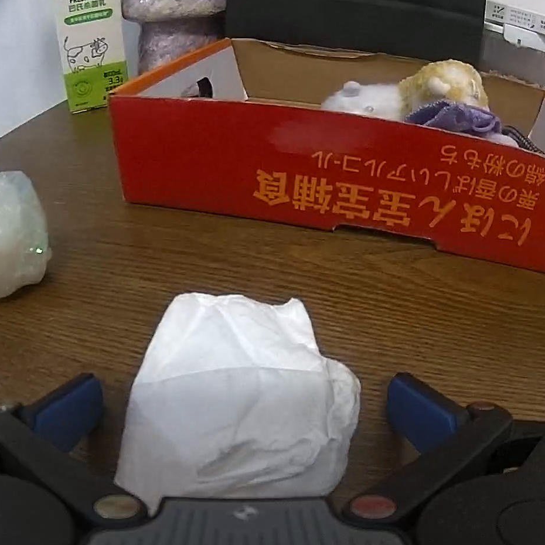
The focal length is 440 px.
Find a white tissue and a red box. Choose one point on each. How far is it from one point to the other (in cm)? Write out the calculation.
White tissue: pixel (239, 398), depth: about 11.8 cm
Red box: pixel (374, 187), depth: about 21.0 cm
Offset in the image plane: about 10.2 cm
Depth offset = 21.0 - 11.8 = 9.2 cm
Distance = sqrt(offset in the image plane^2 + depth offset^2) = sqrt(10.2^2 + 9.2^2) = 13.7 cm
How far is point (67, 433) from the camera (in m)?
0.10
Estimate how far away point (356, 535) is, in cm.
4.9
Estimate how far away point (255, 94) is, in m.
0.41
